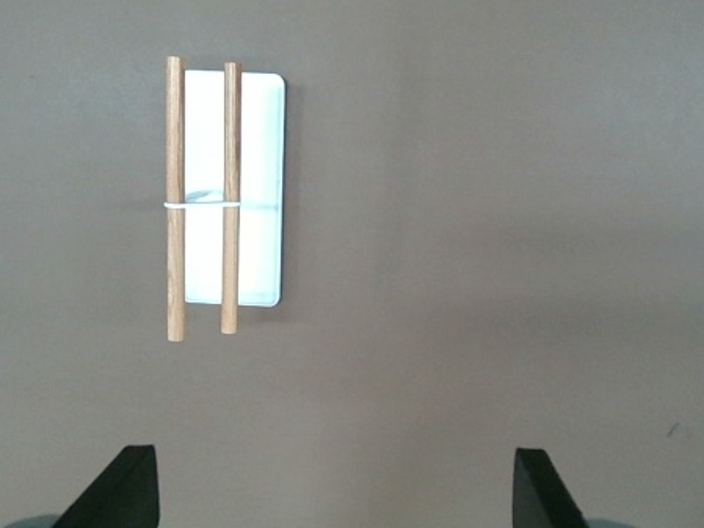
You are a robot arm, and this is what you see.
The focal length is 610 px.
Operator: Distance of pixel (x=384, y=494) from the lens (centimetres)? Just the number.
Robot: 70.3
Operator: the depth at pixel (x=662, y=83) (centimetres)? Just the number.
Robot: 60.7
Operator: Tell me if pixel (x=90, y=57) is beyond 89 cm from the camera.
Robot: nope
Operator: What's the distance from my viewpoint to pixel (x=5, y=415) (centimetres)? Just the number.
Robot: 70.1
